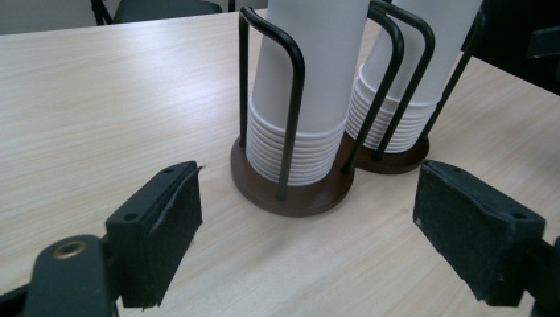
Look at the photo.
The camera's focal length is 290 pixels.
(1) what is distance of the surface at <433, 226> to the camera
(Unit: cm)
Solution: 8.5
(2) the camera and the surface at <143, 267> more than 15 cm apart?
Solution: No.
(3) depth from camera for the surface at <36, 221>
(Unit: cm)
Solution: 19.1
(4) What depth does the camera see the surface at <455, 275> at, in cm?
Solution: 20.0
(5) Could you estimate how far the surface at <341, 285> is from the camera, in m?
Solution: 0.185
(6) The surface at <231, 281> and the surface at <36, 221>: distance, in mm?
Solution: 139
